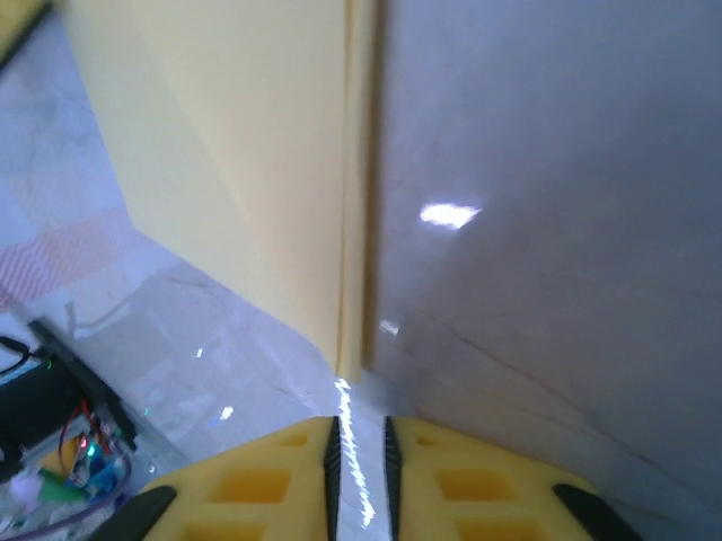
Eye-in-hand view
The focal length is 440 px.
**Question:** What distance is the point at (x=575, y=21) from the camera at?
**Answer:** Approx. 4.2 centimetres.

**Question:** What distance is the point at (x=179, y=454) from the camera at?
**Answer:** Approx. 28.8 centimetres.

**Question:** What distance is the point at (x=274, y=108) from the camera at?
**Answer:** Approx. 7.4 centimetres.

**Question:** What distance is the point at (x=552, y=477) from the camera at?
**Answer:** Approx. 6.5 centimetres.

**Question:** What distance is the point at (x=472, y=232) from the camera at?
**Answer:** Approx. 6.1 centimetres.

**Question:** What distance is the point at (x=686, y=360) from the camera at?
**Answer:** Approx. 5.0 centimetres.

